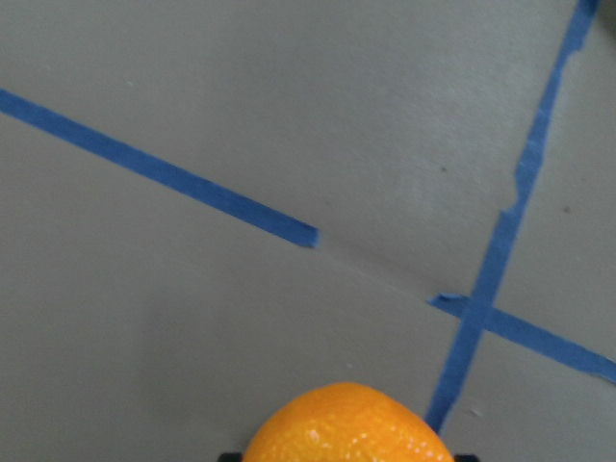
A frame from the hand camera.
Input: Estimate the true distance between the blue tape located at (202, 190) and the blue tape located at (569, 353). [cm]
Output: 16.5
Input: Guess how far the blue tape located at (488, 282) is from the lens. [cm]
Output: 18.4
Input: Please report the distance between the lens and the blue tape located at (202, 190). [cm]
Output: 19.0
